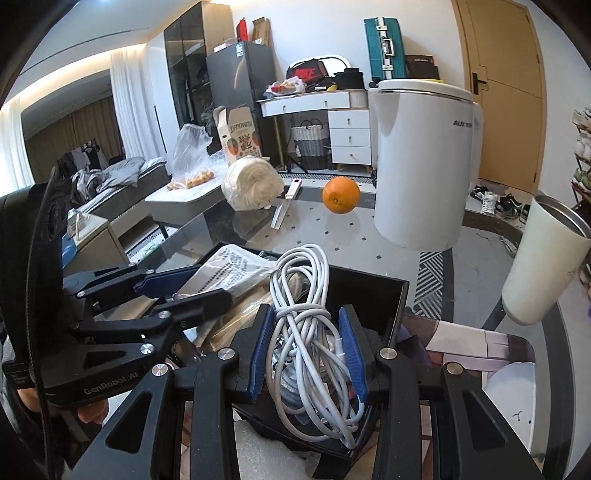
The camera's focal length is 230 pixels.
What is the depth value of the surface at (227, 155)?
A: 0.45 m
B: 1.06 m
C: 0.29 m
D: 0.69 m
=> B: 1.06 m
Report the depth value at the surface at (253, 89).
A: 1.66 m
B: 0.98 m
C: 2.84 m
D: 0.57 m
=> A: 1.66 m
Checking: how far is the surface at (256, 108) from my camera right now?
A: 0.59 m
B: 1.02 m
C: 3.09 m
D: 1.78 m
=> D: 1.78 m
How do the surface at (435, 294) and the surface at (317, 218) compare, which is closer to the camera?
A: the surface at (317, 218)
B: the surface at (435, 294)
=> B: the surface at (435, 294)
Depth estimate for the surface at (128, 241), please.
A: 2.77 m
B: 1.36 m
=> B: 1.36 m
